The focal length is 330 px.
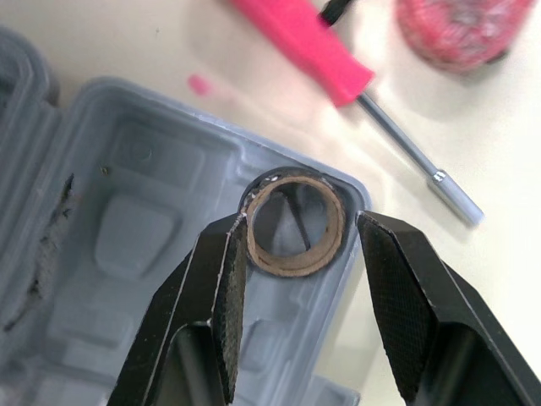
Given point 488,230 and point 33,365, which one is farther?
point 488,230

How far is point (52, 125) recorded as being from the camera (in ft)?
0.354

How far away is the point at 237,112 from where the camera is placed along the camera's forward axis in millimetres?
134

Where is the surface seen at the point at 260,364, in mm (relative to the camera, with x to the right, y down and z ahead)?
(-4, 64, 133)

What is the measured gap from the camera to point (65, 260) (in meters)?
0.120

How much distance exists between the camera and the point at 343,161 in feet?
0.464

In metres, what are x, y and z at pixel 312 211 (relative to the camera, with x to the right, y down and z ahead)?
(0.016, 0.002, 0.131)

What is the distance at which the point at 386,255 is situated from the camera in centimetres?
7.9

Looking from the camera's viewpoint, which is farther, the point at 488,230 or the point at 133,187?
the point at 488,230

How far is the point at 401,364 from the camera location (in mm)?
71

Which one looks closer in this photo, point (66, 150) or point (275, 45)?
point (66, 150)

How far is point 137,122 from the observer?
121 mm

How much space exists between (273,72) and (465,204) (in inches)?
4.05

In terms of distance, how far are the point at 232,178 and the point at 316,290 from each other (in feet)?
0.183

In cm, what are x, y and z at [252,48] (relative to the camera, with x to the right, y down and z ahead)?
(-0.7, -6.3, 13.3)

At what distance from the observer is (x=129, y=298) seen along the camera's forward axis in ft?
0.414

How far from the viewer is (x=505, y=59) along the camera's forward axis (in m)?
0.148

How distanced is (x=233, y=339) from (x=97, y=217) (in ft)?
0.254

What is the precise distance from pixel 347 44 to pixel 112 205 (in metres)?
0.114

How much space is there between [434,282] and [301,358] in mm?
85
